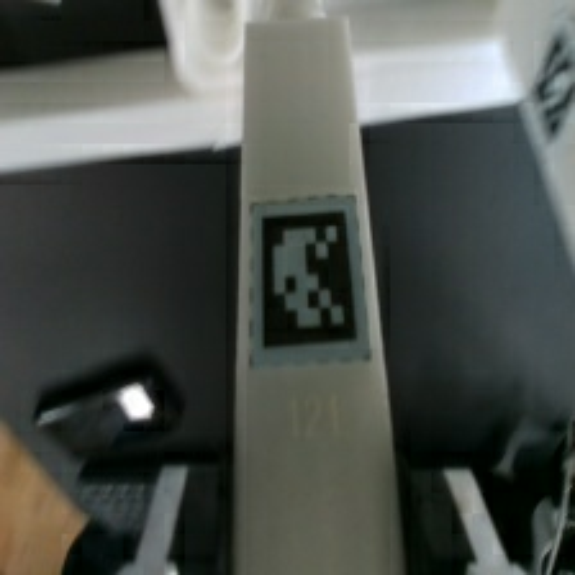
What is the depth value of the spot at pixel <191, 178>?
about 28.4 cm

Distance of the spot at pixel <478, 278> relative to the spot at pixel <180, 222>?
about 24.9 cm

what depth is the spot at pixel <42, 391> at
about 39.0 cm

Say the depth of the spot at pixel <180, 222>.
about 30.2 cm

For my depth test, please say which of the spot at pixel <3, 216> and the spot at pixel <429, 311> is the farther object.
the spot at pixel <429, 311>

